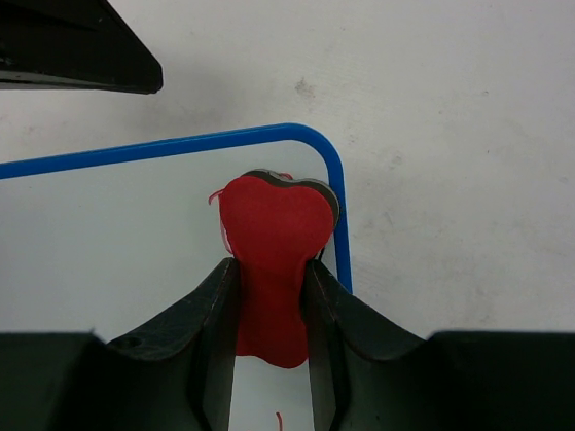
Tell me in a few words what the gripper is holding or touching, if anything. A red object with a dark underside
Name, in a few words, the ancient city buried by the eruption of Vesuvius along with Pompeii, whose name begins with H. Herculaneum
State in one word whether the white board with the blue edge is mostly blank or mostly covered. Blank
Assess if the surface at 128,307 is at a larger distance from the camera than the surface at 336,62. No
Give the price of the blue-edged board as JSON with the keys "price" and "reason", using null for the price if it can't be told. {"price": null, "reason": "The photo can't show what the board cost."}
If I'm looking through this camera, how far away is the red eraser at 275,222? 13.0 centimeters
